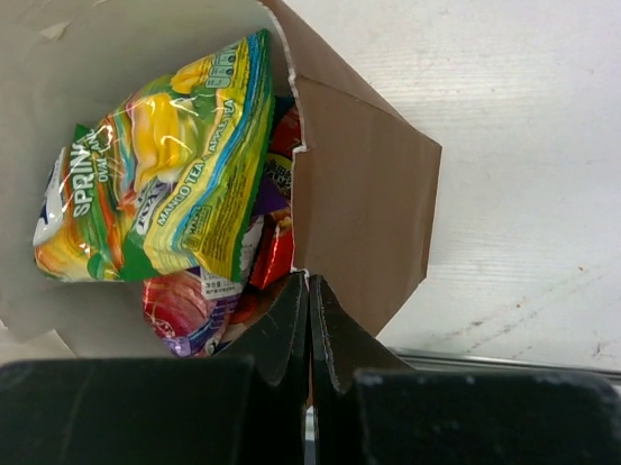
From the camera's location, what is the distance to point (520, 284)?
381 millimetres

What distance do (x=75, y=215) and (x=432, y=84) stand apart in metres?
0.291

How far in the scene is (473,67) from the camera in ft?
1.180

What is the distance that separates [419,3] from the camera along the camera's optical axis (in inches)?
14.17

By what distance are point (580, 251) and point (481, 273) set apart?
0.267 feet

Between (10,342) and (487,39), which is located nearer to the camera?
(10,342)

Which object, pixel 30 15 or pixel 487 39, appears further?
pixel 487 39

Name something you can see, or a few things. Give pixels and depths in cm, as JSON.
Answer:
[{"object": "yellow-green packet", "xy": [158, 166], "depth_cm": 19.2}]

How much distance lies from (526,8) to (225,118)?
291mm

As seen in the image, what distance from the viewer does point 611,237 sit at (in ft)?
1.177

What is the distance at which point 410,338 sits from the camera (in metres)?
0.412

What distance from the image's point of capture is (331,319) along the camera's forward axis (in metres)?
0.103

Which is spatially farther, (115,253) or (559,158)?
(559,158)

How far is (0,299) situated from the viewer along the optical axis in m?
0.214

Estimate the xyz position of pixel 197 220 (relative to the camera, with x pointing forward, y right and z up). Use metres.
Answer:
(0.179, -0.046, 0.005)

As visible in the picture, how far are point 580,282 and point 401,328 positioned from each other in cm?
15.7

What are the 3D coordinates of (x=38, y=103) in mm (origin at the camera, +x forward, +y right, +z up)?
(211, -131, 62)

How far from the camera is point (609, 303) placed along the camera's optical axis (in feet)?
1.208
